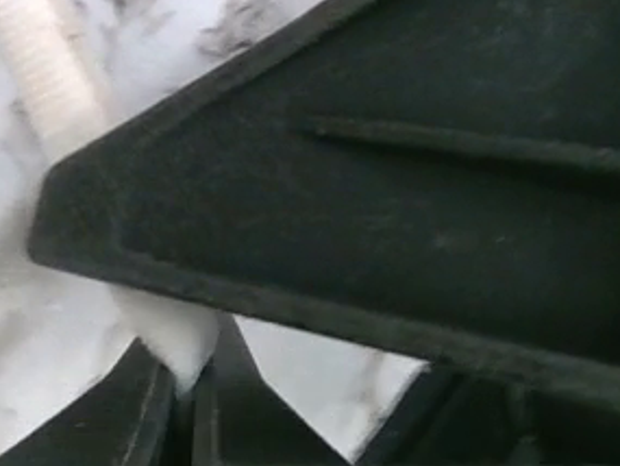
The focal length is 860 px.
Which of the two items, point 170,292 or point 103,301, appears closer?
point 170,292

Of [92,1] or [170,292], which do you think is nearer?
[170,292]

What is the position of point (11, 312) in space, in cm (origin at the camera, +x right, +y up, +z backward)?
(-7.2, -1.9, -20.2)

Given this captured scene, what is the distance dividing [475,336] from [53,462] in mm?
45

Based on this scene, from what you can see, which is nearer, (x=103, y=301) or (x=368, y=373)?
(x=103, y=301)

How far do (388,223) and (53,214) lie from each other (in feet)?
0.135

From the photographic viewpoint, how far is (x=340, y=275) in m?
0.100

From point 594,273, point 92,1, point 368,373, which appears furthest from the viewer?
point 368,373

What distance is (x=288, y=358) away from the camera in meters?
0.253

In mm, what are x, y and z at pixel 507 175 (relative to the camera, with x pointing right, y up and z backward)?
(22, 6, -97)

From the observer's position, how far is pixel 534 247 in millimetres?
97

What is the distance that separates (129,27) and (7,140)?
45 millimetres

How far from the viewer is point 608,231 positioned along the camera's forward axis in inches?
3.78

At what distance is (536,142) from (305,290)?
0.030m

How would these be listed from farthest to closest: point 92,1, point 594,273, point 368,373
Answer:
point 368,373 → point 92,1 → point 594,273

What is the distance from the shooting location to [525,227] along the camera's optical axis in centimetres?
9.7

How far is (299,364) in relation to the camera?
0.837 feet

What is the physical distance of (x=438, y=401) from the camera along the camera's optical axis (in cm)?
28.4

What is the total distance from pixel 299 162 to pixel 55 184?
31mm

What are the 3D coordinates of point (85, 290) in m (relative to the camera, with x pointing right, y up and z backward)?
(-0.057, -0.015, -0.213)

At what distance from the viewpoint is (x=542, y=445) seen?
289mm

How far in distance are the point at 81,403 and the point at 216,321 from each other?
0.032 meters

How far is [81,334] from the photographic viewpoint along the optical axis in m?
0.213
